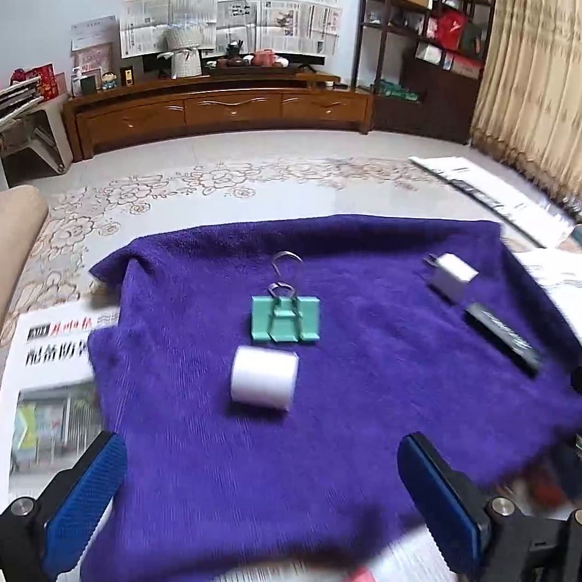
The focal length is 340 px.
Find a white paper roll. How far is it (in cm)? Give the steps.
Position in the image: (264, 380)
Edges: (231, 372), (295, 383)
Size in pixels = √((295 − 231)² + (383 − 372)²) = 65 px
True size ≈ 3.3 cm
Distance = focal length × true size / size in pixels = 340 × 3.3 / 65 = 17.3 cm
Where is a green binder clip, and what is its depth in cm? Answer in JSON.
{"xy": [285, 319], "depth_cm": 20.8}
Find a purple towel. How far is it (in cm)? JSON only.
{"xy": [320, 442], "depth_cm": 17.1}
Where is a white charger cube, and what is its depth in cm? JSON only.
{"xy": [454, 275], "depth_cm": 22.8}
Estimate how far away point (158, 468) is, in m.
0.140
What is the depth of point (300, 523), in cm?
11.7
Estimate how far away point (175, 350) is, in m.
0.203
